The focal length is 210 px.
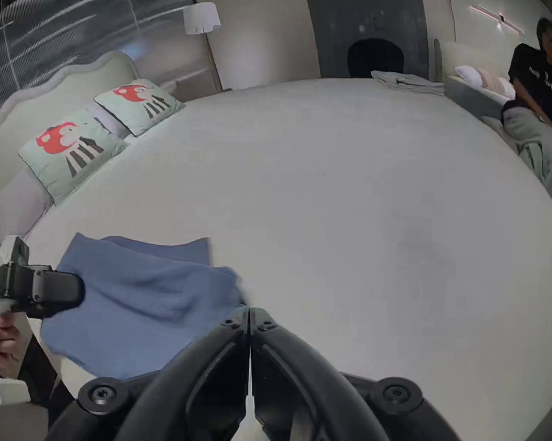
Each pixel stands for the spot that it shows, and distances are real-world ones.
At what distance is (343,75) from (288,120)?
2.438 m

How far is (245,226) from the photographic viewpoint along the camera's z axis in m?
0.261

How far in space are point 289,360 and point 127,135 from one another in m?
1.350

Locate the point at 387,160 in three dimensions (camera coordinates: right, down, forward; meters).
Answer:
(0.192, -0.102, 0.319)

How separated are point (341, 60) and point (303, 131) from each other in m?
2.504

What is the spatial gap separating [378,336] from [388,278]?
5.8 centimetres

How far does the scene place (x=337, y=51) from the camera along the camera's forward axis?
1.958 m

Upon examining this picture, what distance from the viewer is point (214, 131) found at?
22.32 inches

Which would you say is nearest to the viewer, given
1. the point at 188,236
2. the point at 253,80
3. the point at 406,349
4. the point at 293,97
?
the point at 406,349

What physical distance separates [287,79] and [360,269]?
9.365 ft

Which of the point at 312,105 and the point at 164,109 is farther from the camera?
the point at 164,109

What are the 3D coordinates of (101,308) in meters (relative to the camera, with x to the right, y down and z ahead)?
(-0.228, 0.120, 0.195)

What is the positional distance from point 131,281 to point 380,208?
0.333 m

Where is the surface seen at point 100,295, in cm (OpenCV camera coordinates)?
(-24.3, 10.8, 21.1)

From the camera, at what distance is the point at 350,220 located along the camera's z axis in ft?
0.790

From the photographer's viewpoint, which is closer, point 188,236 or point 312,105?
point 188,236

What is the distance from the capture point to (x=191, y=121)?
2.431 feet

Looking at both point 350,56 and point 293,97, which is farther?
point 350,56

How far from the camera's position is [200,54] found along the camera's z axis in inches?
76.83

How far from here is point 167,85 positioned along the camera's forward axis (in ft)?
5.179

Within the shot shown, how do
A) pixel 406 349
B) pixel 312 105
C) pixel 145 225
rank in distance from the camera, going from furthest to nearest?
pixel 312 105 → pixel 145 225 → pixel 406 349

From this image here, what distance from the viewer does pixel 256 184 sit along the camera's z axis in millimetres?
322

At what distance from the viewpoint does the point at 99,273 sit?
9.24 inches
